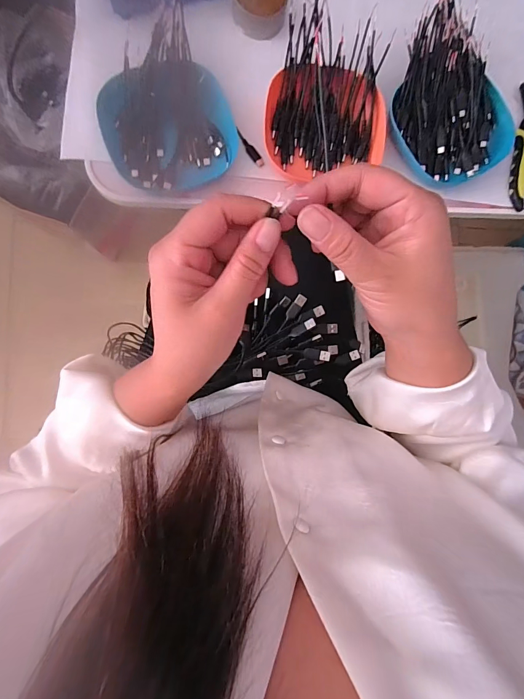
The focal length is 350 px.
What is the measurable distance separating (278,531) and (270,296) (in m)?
0.308

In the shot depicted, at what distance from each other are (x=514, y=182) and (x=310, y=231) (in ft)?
1.340

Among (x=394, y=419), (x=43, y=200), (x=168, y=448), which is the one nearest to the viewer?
(x=168, y=448)

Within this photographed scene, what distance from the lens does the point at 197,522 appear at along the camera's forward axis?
202mm

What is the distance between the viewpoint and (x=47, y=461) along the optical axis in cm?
26.6

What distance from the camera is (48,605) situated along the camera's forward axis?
0.168 m

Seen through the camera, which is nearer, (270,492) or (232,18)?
(270,492)

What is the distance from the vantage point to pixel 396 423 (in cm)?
29.9

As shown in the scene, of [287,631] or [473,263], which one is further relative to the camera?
[473,263]

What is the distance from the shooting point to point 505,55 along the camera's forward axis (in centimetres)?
45.3

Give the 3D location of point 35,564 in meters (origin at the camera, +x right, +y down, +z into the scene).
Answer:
(-0.121, 0.114, 0.187)

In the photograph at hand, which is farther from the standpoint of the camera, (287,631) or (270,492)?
(270,492)

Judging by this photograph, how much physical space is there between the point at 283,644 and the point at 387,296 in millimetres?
187

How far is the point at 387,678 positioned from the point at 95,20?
2.064 feet

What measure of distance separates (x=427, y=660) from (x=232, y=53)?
1.848ft

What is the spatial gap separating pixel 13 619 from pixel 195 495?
0.099 m

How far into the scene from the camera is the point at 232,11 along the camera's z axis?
1.356ft

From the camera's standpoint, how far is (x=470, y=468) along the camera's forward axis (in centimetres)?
28.2

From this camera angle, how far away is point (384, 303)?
0.689 ft

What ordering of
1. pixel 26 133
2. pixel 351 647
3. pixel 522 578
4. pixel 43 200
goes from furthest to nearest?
pixel 43 200 > pixel 26 133 > pixel 522 578 > pixel 351 647

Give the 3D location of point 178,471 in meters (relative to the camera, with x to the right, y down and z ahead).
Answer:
(-0.055, 0.080, 0.232)

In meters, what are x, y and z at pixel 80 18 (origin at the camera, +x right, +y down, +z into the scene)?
(-0.207, -0.378, 0.401)

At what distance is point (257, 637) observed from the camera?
164 millimetres
